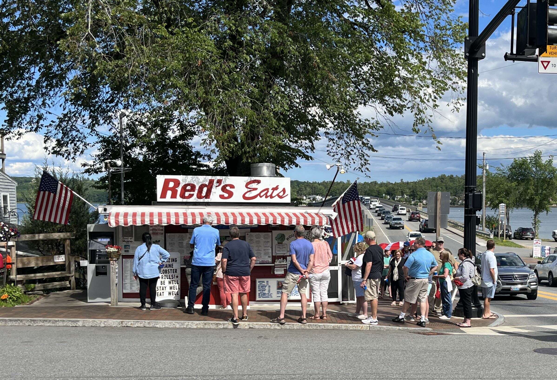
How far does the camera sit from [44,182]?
13836mm

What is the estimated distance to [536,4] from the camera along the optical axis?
8766 mm

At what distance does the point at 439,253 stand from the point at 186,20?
10129 millimetres

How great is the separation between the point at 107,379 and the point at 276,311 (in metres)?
5.96

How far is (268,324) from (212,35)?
9627 mm

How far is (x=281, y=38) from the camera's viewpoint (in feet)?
53.4

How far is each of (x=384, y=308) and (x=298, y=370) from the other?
23.5 feet

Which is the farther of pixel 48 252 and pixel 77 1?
pixel 48 252

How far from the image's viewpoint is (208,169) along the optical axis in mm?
21484

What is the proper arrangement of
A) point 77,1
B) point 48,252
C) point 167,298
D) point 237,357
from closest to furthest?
point 237,357, point 167,298, point 77,1, point 48,252

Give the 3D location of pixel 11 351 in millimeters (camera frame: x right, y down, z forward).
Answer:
(-3514, 2129, 7164)

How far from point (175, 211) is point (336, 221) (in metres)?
4.13

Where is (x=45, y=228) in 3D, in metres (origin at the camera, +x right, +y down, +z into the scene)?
(-7.77, 1.28, 18.17)

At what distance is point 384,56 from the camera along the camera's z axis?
1875cm

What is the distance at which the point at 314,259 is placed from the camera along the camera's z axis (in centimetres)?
1047

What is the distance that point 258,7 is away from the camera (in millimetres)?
17641

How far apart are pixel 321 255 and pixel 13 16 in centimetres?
1179

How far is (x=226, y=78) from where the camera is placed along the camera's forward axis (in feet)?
49.7

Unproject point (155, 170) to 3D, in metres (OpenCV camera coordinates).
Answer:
(-4.76, -0.77, 21.05)

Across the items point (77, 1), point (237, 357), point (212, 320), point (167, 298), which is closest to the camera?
point (237, 357)

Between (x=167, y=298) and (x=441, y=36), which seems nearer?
(x=167, y=298)

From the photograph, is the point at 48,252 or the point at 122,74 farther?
the point at 48,252

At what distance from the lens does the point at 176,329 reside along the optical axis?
31.5ft
